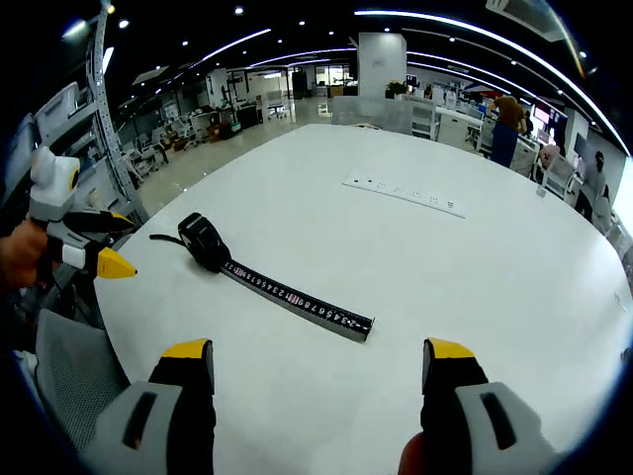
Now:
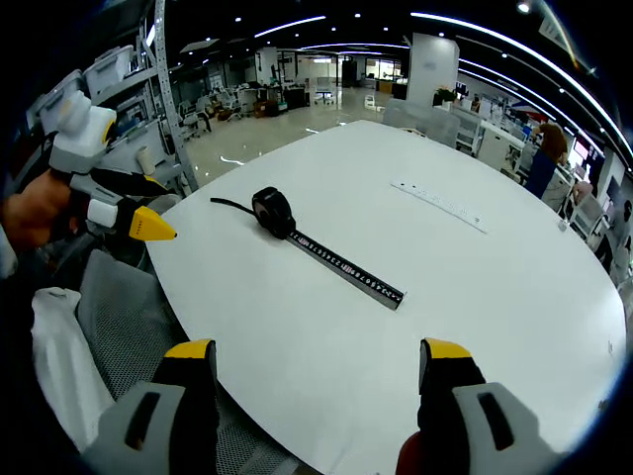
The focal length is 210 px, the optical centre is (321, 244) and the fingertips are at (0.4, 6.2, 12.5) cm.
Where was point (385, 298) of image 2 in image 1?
[347, 330]
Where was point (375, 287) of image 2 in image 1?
[332, 317]
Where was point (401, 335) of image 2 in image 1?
[374, 370]
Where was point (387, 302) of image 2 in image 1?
[351, 334]
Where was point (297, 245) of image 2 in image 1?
[233, 278]
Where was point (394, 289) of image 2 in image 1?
[357, 316]
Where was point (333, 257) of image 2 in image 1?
[275, 287]
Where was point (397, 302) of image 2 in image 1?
[364, 333]
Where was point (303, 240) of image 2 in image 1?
[239, 271]
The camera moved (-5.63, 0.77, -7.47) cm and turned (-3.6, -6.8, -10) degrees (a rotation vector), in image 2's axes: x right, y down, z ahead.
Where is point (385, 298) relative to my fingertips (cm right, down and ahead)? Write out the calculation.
Same point in image 1: (347, 330)
Lens distortion: too large to triangulate
Depth: about 29.6 cm
Right of the camera: about 9.5 cm
Down from the camera: about 8.0 cm
From the fingertips = (right, down, depth) - fingertips = (9.5, 8.0, 29.6) - (0.4, 6.2, 12.5) = (9.1, 1.8, 17.1) cm
Is that point where the fingertips would close? no
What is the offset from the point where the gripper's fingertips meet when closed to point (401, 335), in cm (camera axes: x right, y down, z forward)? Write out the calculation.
Same point in image 1: (374, 370)
Lens distortion: too large to triangulate
Depth: about 26.5 cm
Right of the camera: about 11.4 cm
Down from the camera: about 13.1 cm
From the fingertips = (right, down, depth) - fingertips = (11.4, 13.1, 26.5) - (0.4, 6.2, 12.5) = (11.0, 6.9, 14.0) cm
Is that point where the fingertips would close? no
